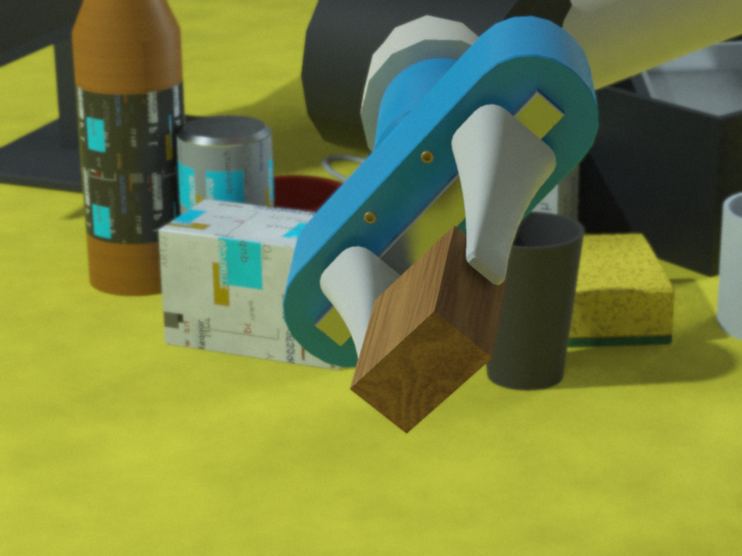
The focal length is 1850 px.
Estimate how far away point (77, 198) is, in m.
1.54
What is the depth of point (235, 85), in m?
1.87
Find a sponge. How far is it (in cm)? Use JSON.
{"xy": [621, 295], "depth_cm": 122.3}
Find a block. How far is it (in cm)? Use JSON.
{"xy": [427, 334], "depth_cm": 60.3}
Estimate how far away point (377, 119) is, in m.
0.84
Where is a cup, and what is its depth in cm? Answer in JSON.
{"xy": [538, 303], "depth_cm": 114.4}
